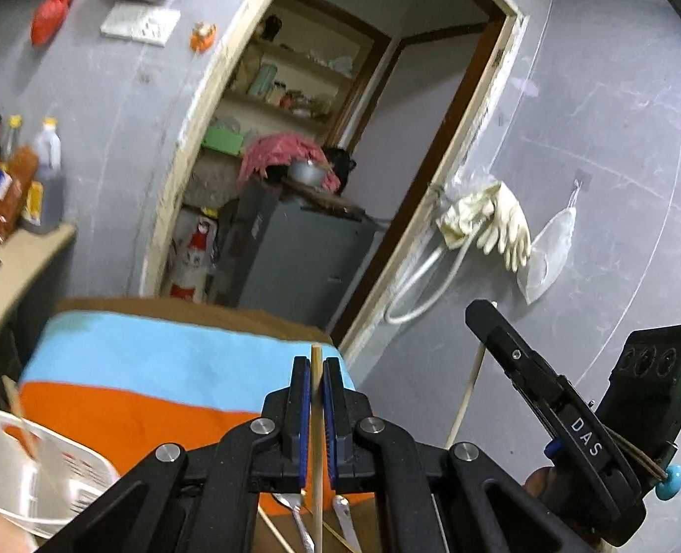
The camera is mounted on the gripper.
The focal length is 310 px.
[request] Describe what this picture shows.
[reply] A black gripper holds a thin wooden stick upright in front of a blue, orange and brown surface, with a white basket at the left, another black gripper device at the right, and a doorway to a room with shelves behind.
[request] Can you tell how far the doorway at pixel [330, 152] is from the camera in cm? Use a full sentence.
[reply] The distance between the lens and the doorway at pixel [330, 152] is 177.9 centimeters.
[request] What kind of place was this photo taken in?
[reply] It was taken indoors, in a home with grey walls and a doorway leading to a cluttered storage area.
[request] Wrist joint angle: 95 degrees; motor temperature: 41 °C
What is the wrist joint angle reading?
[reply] The wrist joint angle is 95 degrees.
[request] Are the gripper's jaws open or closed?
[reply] Nearly closed, on a thin stick
[request] How far does the camera sit from the thin chopstick at pixel [348, 546] in cm? Use a full sentence.
[reply] Looking through the camera, the thin chopstick at pixel [348, 546] is about 25.2 centimeters away.
